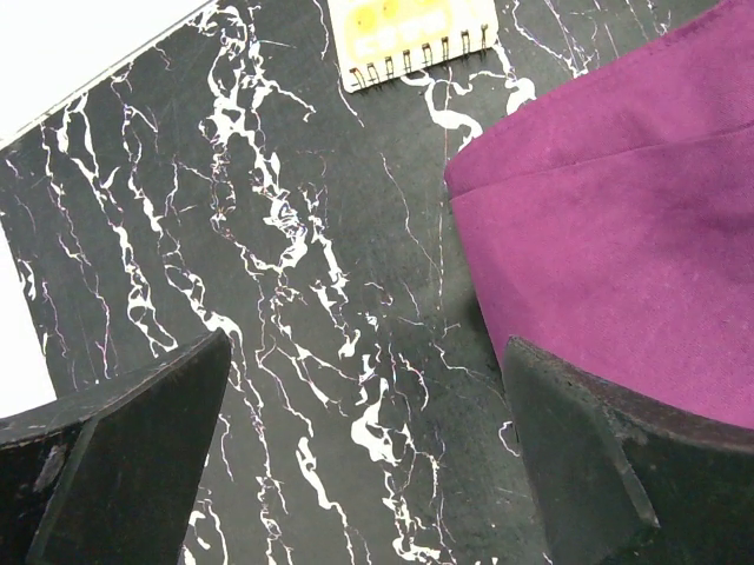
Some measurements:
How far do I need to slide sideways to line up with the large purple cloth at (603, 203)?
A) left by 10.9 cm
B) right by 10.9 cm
B
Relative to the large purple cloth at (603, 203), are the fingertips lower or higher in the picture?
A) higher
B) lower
B
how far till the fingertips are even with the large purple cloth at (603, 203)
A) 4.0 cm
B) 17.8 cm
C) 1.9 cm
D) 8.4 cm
D
